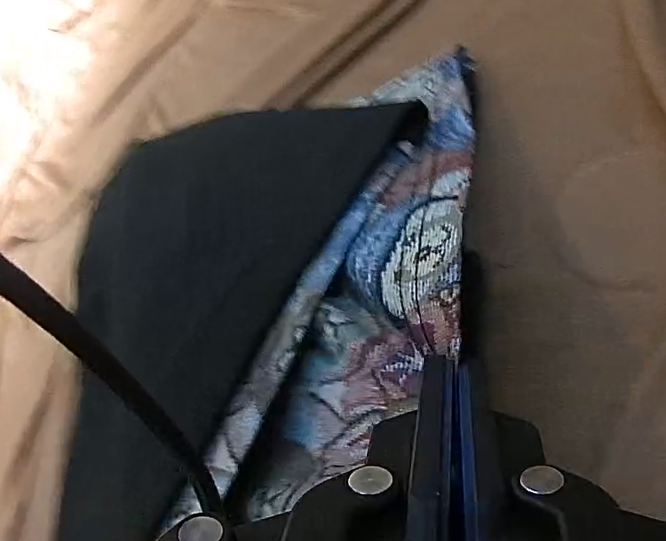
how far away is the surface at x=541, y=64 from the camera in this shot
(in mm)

206

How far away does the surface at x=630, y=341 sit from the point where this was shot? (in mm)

150

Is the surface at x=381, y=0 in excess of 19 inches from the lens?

No.

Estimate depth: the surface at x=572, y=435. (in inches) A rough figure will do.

6

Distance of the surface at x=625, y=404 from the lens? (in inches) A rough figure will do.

6

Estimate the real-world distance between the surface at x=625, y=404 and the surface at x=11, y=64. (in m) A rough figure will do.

1.24

